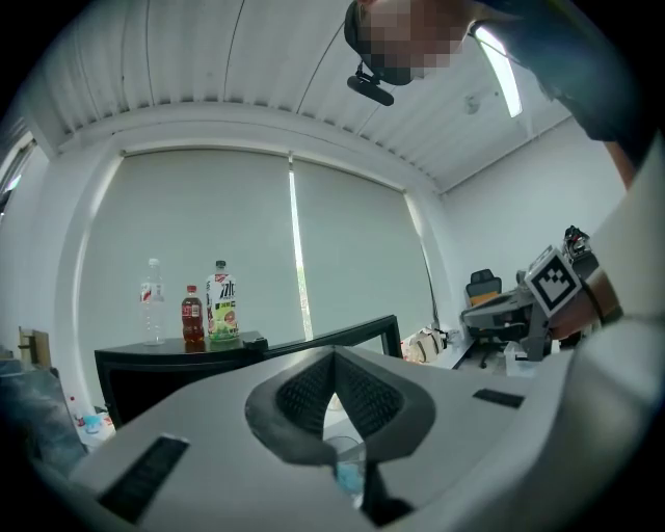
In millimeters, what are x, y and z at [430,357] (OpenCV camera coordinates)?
(1003, 867, 1270)

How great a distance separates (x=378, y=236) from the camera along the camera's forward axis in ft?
5.30

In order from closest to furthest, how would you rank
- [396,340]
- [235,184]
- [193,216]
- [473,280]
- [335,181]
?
[396,340] < [193,216] < [235,184] < [335,181] < [473,280]

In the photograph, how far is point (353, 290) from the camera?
130.0 centimetres

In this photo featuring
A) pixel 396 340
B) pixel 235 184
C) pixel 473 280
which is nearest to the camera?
pixel 396 340

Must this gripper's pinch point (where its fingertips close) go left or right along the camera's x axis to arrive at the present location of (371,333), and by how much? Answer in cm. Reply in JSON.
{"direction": "right", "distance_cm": 10.4}

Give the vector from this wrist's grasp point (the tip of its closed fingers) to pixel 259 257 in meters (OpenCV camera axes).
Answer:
(-0.487, -0.142, 0.924)

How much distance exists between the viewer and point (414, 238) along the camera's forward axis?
1.96 meters

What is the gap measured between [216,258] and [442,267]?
238.8 centimetres

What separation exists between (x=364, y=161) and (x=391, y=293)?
5.177ft

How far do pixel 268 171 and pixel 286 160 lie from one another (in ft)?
0.86

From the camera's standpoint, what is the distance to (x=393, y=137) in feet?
5.15

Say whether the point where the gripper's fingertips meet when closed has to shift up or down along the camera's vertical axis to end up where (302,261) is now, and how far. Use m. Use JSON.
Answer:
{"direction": "up", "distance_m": 0.118}

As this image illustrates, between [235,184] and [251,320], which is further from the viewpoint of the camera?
[235,184]

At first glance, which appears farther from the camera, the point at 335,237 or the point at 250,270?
the point at 335,237

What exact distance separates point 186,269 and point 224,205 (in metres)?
0.54

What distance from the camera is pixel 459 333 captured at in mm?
1578

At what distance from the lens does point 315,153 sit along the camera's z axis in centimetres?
142.3

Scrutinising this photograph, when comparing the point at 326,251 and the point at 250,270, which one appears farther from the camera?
the point at 326,251

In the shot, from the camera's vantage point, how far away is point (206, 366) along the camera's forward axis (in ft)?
0.72

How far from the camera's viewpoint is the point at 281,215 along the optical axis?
1183 mm

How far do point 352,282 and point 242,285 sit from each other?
846 mm

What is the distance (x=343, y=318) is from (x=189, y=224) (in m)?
1.32

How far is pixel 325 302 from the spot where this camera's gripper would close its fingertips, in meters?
1.07

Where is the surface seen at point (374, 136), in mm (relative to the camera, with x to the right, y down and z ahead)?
(568, -1653, 1562)

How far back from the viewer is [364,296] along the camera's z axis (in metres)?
1.33

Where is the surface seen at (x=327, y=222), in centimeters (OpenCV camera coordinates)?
(-0.7, -41.8, 135.9)
